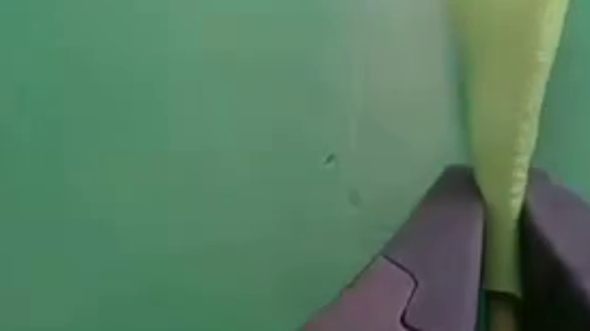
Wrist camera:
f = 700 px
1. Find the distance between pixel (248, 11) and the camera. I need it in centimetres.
12.4
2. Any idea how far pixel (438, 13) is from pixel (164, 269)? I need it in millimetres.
61
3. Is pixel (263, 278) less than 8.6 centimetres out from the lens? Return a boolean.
false
